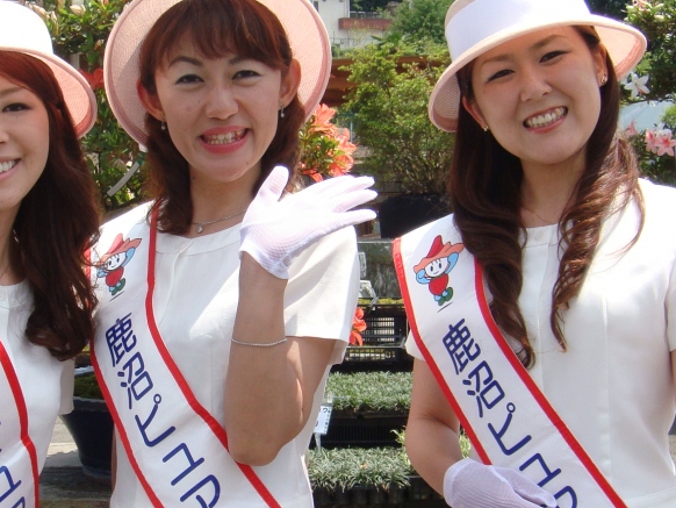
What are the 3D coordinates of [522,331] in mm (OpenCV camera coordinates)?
(270, 116, 1687)

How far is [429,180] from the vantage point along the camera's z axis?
15.0 m

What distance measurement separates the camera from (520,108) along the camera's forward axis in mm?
1758

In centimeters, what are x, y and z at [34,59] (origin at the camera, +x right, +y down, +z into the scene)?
(-50, -32, 183)

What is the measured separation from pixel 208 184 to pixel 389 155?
13.3 m

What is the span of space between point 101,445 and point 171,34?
0.91 meters

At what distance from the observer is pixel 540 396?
5.51 ft

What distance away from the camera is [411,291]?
183cm

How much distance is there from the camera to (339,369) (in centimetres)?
596

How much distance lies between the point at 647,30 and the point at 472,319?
4.81 m

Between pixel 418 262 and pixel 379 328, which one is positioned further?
pixel 379 328

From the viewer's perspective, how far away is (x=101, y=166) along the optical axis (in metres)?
3.42

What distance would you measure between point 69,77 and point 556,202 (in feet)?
2.73

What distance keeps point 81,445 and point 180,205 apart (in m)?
0.69

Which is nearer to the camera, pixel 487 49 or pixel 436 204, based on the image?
pixel 487 49

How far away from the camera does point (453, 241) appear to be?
1840 millimetres

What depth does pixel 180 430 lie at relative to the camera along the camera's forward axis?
167 cm

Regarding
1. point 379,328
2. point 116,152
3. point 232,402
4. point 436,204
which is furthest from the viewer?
point 436,204

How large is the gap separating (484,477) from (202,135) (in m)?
0.68

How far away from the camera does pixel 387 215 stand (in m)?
14.3

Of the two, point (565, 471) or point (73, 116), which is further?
point (73, 116)

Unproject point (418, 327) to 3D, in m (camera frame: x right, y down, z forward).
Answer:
(0.13, 0.12, 1.80)

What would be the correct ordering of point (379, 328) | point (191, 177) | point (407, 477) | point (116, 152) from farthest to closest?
point (379, 328)
point (407, 477)
point (116, 152)
point (191, 177)
